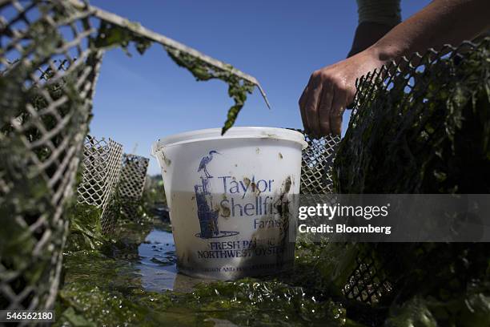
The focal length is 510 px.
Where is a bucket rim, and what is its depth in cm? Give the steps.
Location: (230, 135)
Edges: (153, 144), (302, 133)
Size in the image = √((302 − 153)² + (144 − 133)²) = 149 px
Physical size ≈ 22.3 cm
Depth = focal length × physical size / size in the image = 510 × 22.3 / 149 = 76.3 cm
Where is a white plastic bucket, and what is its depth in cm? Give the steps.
Location: (232, 199)
Edges: (227, 132), (237, 276)
Size in the image = √((237 − 227)² + (276 − 132)²) = 144 px
Physical size ≈ 21.7 cm
Depth = focal length × physical size / size in the image = 510 × 21.7 / 144 = 76.9 cm
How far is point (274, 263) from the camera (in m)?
0.780
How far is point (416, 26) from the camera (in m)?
0.780
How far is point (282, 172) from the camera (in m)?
0.777
